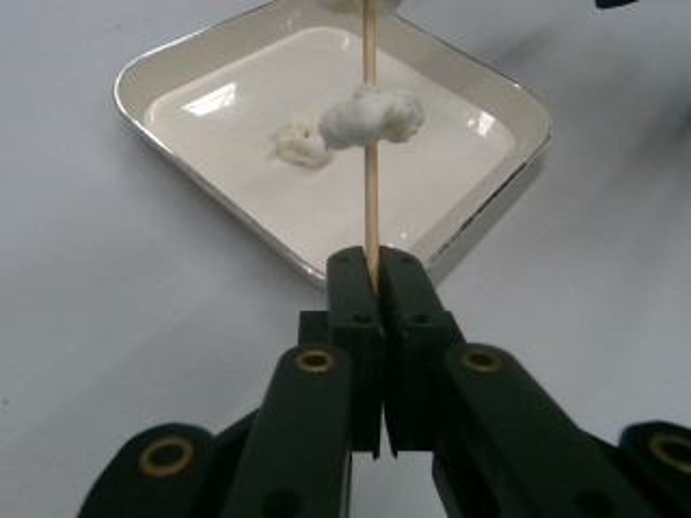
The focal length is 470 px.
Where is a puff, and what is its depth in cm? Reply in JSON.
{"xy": [381, 115], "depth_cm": 8.3}
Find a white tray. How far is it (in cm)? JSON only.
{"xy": [212, 91], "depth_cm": 21.8}
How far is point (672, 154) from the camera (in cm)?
23.7
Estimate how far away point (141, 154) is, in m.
0.194
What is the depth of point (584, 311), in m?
0.175
